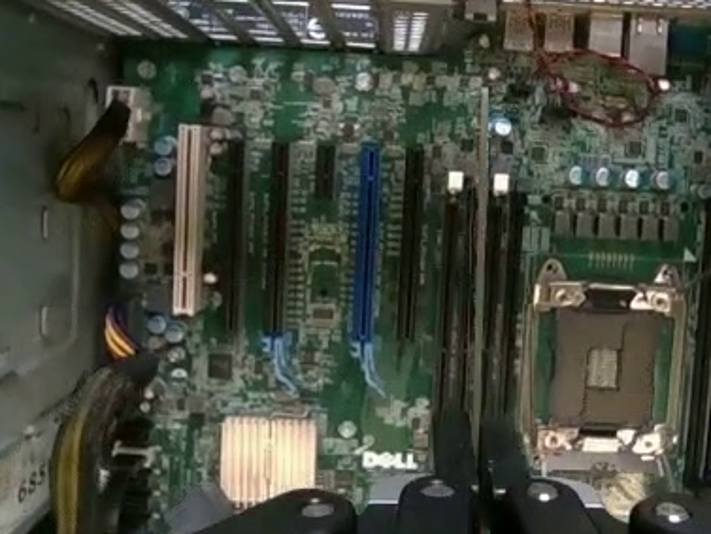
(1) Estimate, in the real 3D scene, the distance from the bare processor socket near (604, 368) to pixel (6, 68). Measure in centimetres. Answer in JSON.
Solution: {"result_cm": 28.3}
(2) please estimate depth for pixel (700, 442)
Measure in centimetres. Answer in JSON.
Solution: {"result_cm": 35.7}
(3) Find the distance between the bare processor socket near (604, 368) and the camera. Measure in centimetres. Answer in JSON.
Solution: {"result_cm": 35.3}
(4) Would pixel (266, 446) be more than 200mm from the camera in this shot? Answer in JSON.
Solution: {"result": true}
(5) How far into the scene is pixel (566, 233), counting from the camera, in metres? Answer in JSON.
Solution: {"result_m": 0.344}
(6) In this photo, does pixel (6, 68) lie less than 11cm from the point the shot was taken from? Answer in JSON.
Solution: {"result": false}
